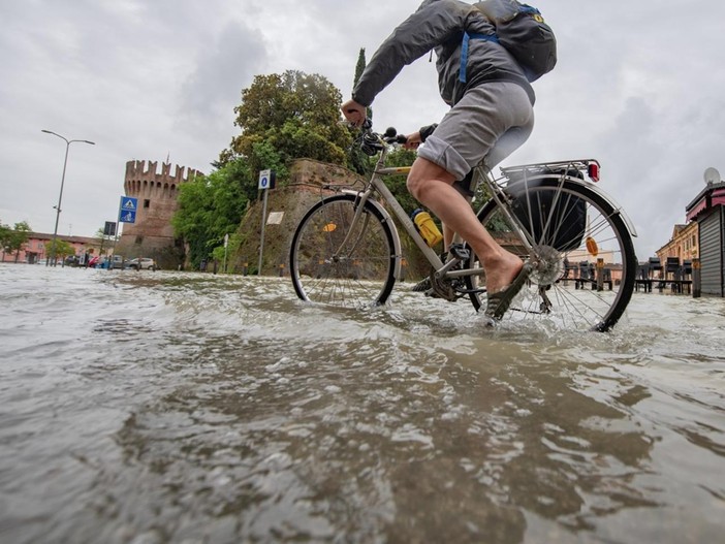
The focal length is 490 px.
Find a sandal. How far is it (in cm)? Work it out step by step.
Location: (506, 294)
Edges: (489, 316), (531, 265)
Size in the image = sqrt((531 - 489)**2 + (316 - 265)**2) = 66 px
True size ~ 27.3 cm
Depth = focal length * true size / size in the image = 490 * 27.3 / 66 = 202.7 cm
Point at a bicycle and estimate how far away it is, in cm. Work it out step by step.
Location: (510, 213)
Edges: (293, 237), (631, 247)
Size in the image = sqrt((631 - 293)**2 + (247 - 237)**2) = 338 px
True size ~ 175.1 cm
Depth = focal length * true size / size in the image = 490 * 175.1 / 338 = 253.8 cm
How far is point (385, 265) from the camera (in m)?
2.911
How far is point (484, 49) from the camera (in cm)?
217.9
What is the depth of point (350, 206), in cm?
302.5
